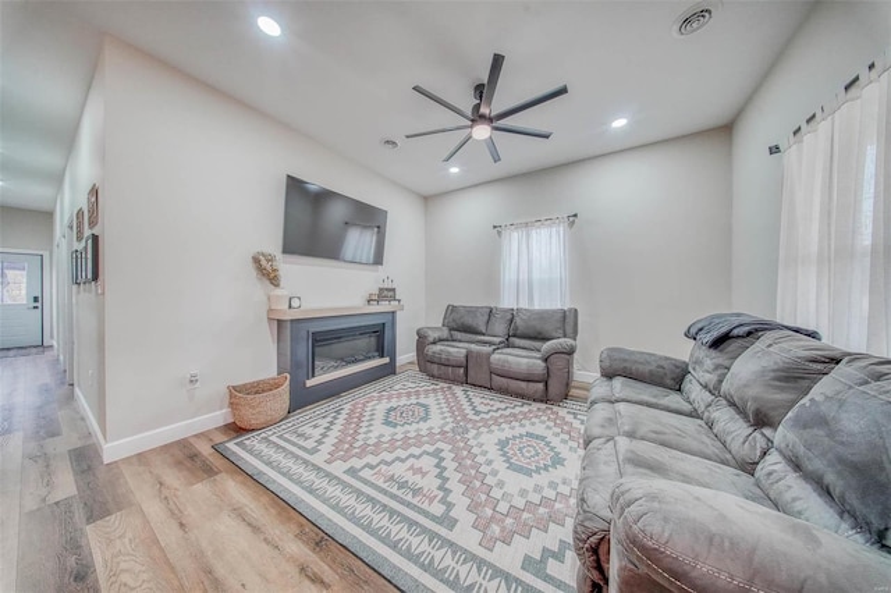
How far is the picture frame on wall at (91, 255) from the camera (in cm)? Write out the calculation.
Opposite edges: (92, 233), (91, 282)
True size ≈ 36.3 cm
Apparent size = √((92 − 91)² + (282 − 233)²) = 49 px
Focal length ≈ 300 px
Distance = focal length × true size ÷ apparent size = 300 × 36.3 ÷ 49 = 222.2 cm
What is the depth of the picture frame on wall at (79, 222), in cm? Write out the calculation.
Opposite edges: (79, 207), (79, 242)
True size ≈ 32.6 cm
Apparent size = 242 − 207 = 35 px
Distance = focal length × true size ÷ apparent size = 300 × 32.6 ÷ 35 = 279.4 cm
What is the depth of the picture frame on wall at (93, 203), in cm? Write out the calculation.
Opposite edges: (93, 184), (92, 229)
True size ≈ 34.6 cm
Apparent size = √((93 − 92)² + (229 − 184)²) = 45 px
Distance = focal length × true size ÷ apparent size = 300 × 34.6 ÷ 45 = 230.7 cm
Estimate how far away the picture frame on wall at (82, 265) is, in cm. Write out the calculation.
Opposite edges: (83, 248), (82, 283)
True size ≈ 29.8 cm
Apparent size = √((83 − 82)² + (283 − 248)²) = 35 px
Distance = focal length × true size ÷ apparent size = 300 × 29.8 ÷ 35 = 255.4 cm
